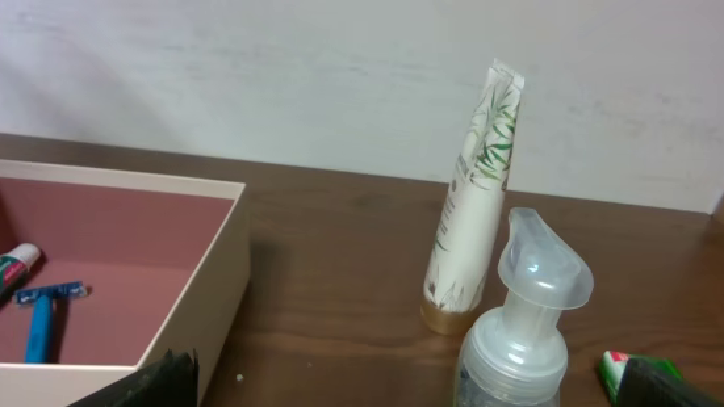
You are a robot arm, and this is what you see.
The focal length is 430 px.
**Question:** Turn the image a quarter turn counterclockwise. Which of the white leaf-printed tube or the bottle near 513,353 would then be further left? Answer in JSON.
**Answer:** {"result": "the white leaf-printed tube"}

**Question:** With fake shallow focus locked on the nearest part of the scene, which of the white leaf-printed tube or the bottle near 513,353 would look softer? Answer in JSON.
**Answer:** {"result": "the white leaf-printed tube"}

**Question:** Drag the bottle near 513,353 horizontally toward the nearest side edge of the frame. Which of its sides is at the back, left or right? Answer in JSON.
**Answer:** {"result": "left"}

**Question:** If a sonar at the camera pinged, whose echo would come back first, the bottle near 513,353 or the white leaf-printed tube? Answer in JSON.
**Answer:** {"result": "the bottle"}

